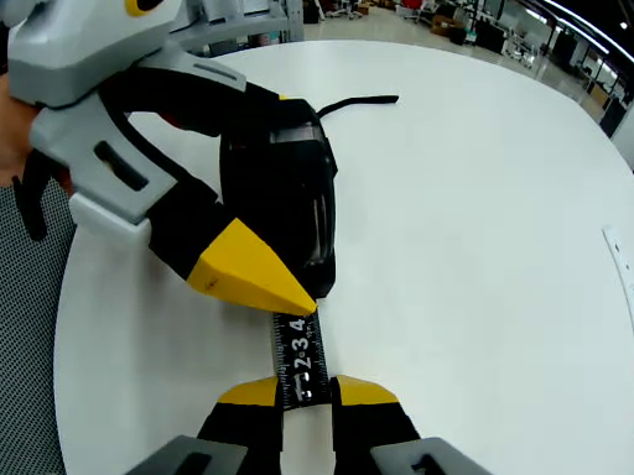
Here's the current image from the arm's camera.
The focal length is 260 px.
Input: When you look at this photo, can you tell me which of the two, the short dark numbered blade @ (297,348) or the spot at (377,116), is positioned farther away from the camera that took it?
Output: the spot at (377,116)
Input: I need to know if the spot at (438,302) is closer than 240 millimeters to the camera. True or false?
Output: true
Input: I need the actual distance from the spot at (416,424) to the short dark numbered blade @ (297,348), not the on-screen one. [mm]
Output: 78 millimeters
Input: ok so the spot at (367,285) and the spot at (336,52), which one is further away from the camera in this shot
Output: the spot at (336,52)
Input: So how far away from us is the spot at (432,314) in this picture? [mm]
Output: 136 millimeters
